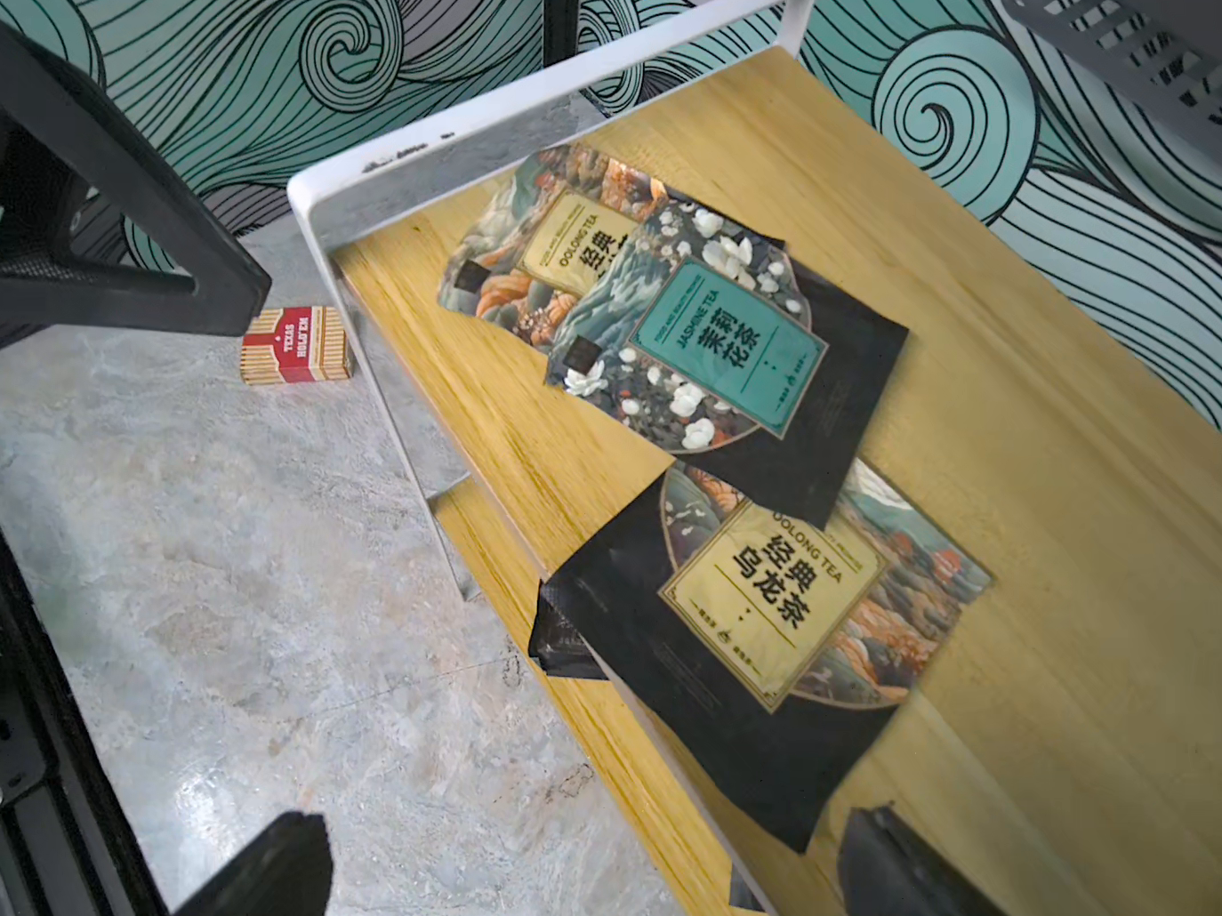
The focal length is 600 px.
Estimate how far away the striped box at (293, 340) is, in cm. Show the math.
Physical span ≈ 6.7 cm
Edge pixels: (292, 308), (295, 381)
Span in pixels = √((295 - 292)² + (381 - 308)²) = 73 px
Distance from the camera = focal length · physical span / span in pixels = 600 · 6.7 / 73 = 55.1 cm
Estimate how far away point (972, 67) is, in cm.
43.2
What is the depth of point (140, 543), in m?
0.48
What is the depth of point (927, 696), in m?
0.15
